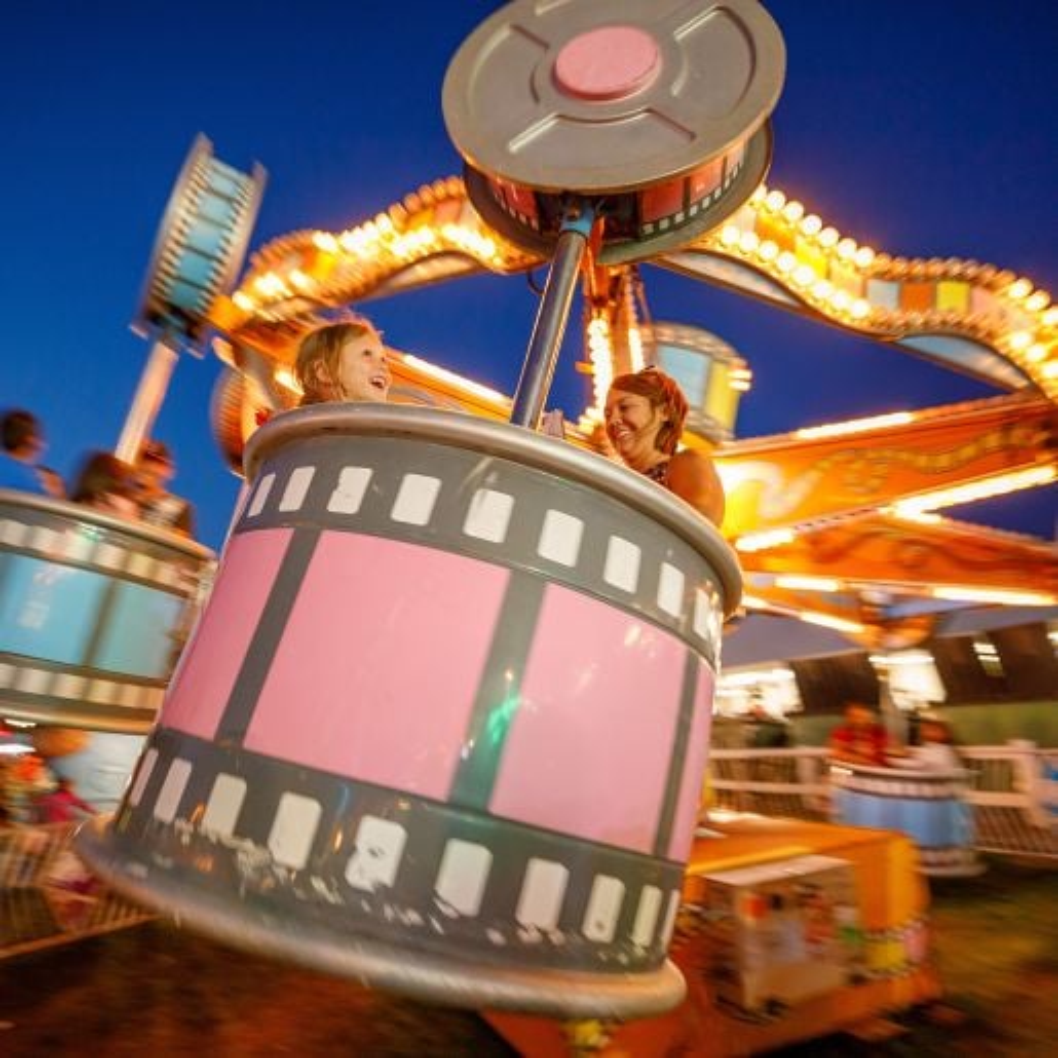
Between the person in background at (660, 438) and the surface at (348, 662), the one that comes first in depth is the surface at (348, 662).
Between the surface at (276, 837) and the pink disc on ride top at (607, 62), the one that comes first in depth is the surface at (276, 837).
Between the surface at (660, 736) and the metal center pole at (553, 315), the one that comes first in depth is the surface at (660, 736).
